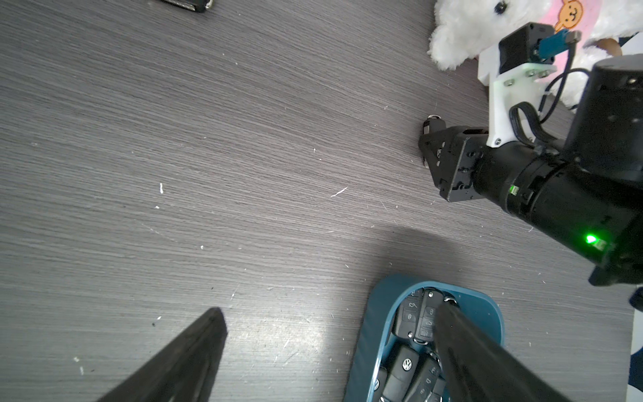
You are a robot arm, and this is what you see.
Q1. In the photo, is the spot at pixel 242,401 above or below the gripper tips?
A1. below

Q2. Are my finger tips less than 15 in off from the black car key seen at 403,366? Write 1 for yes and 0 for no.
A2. 1

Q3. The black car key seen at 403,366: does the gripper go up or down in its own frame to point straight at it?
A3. down

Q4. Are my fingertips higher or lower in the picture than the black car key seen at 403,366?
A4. higher

